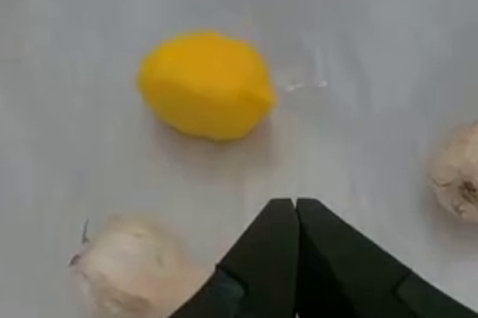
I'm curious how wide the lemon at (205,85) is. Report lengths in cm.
Roughly 6.5 centimeters
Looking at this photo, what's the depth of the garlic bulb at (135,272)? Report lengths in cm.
Roughly 20.5 centimeters
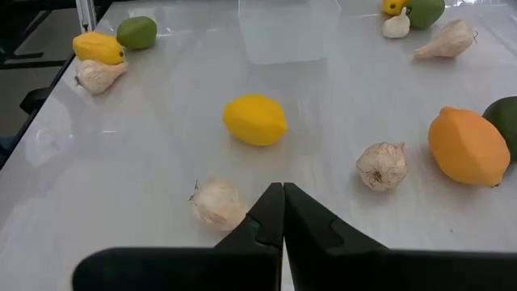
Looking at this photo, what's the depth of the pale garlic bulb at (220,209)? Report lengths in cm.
Roughly 20.5 centimeters
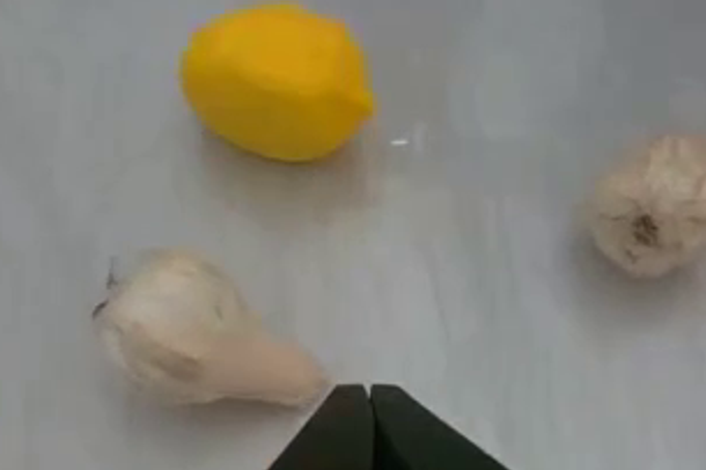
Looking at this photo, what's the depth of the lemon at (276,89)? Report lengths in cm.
Roughly 23.9 centimeters
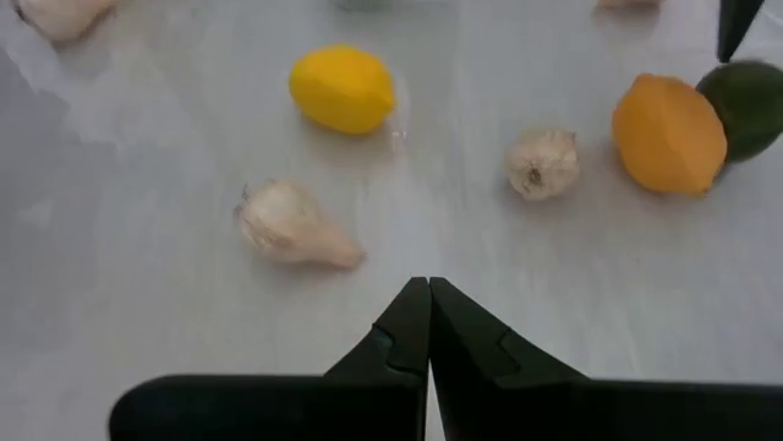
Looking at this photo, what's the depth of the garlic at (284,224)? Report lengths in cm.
Roughly 19.0 centimeters
